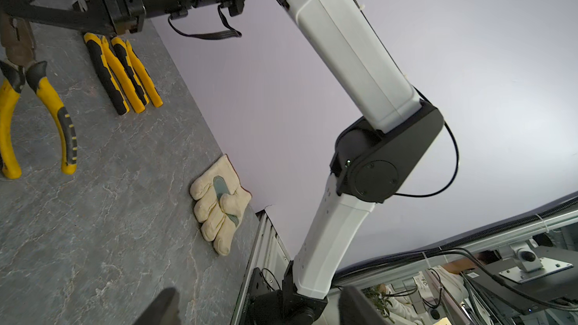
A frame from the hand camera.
> Question for the scene: gripper goes 23 cm ahead in its facing direction — is the pliers at (22, 70) still beyond it?
nope
> What's the image-vertical offset of the pliers at (22, 70) from the gripper's line in the wrist camera?
Looks like 4.8 cm up.
> Does aligning the hand with the pliers at (22, 70) involve moving right?
nope
